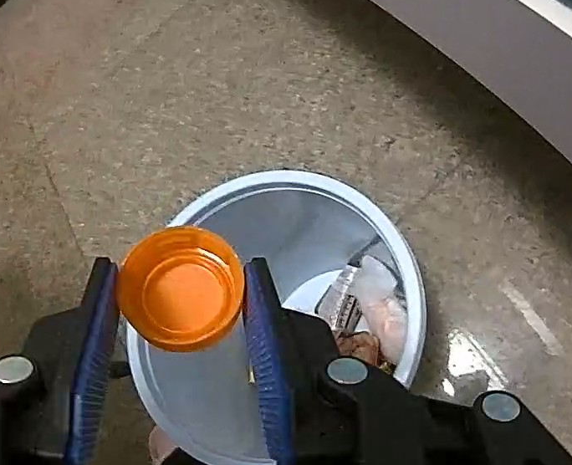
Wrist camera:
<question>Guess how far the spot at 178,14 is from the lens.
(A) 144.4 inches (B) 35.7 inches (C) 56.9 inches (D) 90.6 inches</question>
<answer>(B)</answer>
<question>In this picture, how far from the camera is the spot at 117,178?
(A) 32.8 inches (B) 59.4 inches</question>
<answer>(A)</answer>
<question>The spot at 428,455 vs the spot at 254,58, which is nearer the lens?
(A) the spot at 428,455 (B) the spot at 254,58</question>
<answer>(A)</answer>
